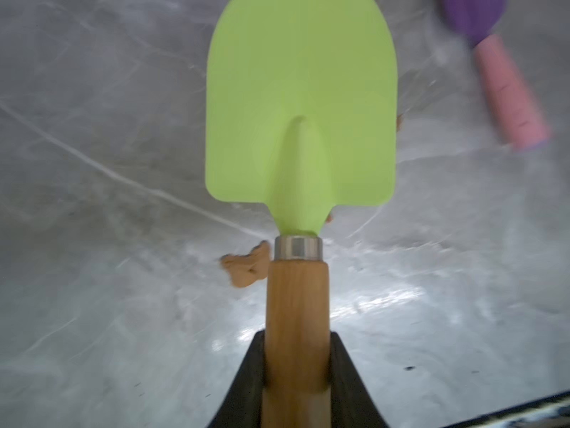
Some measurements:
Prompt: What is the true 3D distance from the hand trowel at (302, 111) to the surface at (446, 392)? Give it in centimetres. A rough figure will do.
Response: 29cm.

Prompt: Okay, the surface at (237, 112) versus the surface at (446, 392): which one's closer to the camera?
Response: The surface at (237, 112).

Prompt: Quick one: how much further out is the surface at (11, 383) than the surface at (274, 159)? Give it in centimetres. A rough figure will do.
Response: 12cm.

